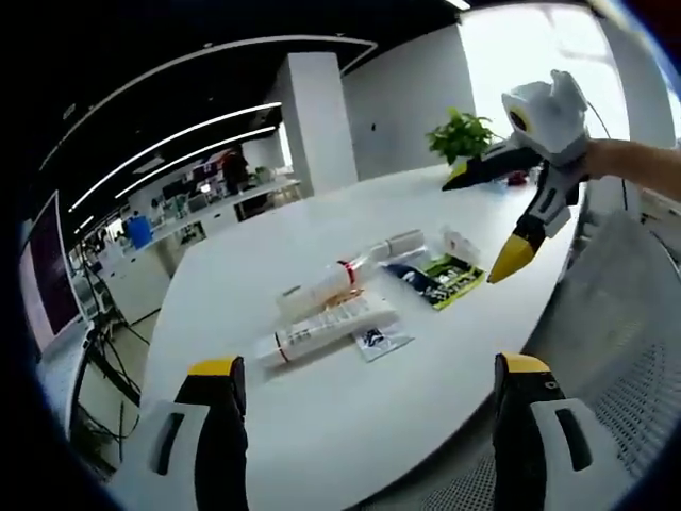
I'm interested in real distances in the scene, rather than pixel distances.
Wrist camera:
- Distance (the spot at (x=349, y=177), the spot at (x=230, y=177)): 7 feet
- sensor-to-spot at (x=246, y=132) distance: 14 feet
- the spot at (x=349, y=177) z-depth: 10 feet
